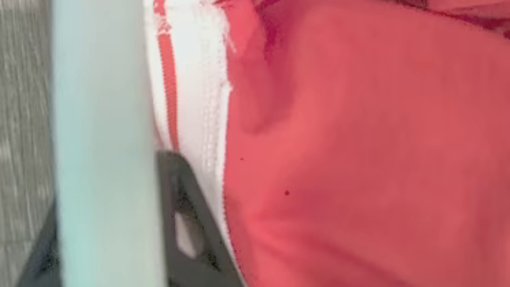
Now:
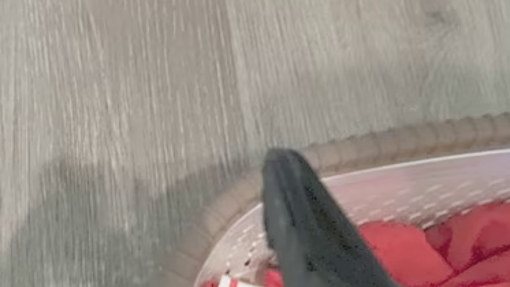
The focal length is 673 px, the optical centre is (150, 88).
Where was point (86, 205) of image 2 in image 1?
out of view
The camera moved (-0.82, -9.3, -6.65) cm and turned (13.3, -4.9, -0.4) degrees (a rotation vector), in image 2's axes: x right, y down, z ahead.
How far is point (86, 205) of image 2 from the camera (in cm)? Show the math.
In image 1: out of view, so can't triangulate
Estimated depth ≈ 35.1 cm
